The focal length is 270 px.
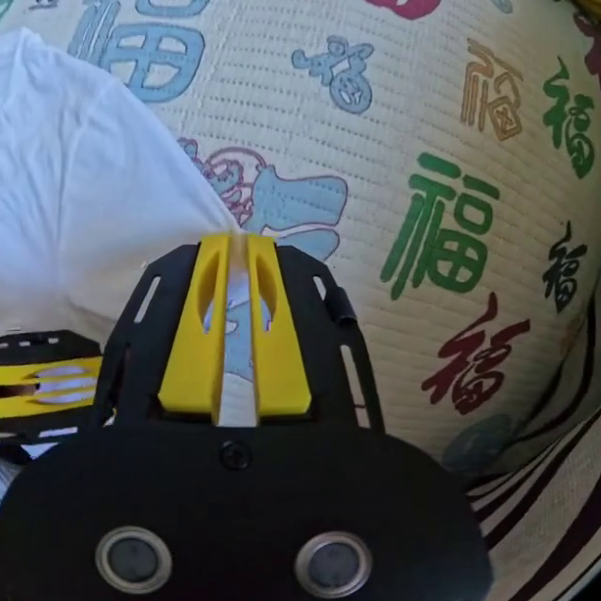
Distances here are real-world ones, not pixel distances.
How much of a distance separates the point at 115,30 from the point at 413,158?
0.277 metres

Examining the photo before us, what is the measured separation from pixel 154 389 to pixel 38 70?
32.1 cm

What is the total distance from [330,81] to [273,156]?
0.073 metres

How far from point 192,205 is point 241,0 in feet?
0.581

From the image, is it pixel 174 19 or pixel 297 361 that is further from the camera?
pixel 174 19

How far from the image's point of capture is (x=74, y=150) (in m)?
0.154

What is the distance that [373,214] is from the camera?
19.9 centimetres

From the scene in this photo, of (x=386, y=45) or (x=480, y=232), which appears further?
(x=480, y=232)

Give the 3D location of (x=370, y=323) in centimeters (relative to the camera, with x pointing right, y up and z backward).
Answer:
(5.9, -2.0, -23.2)

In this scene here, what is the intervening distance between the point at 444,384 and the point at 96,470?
301 millimetres

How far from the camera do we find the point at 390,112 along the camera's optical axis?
172mm

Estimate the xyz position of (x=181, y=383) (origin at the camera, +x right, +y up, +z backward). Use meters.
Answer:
(-0.028, -0.022, -0.064)

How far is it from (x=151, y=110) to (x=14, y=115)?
0.582 ft

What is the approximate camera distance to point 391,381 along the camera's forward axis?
258 mm

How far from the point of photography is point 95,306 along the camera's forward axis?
20.4 cm

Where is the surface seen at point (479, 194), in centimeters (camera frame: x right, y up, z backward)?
(15.8, 8.0, -20.3)

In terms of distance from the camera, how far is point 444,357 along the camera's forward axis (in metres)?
0.256

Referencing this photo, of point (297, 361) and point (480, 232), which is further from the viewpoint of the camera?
point (480, 232)

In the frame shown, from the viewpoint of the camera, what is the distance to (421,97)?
6.68 inches

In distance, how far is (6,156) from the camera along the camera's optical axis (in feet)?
0.463

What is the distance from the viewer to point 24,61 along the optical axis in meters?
0.105
